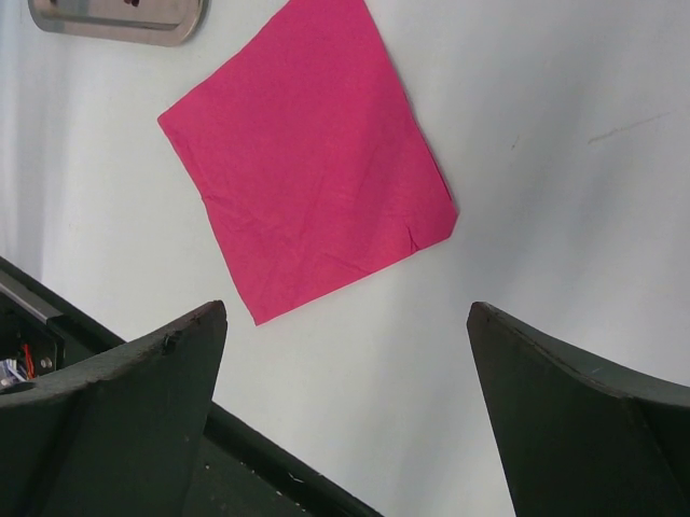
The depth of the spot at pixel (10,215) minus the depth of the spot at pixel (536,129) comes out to 32 cm.
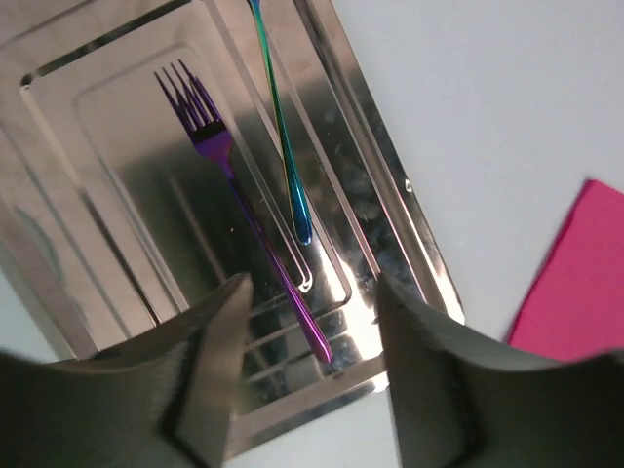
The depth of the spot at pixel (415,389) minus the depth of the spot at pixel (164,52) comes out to -14 cm.
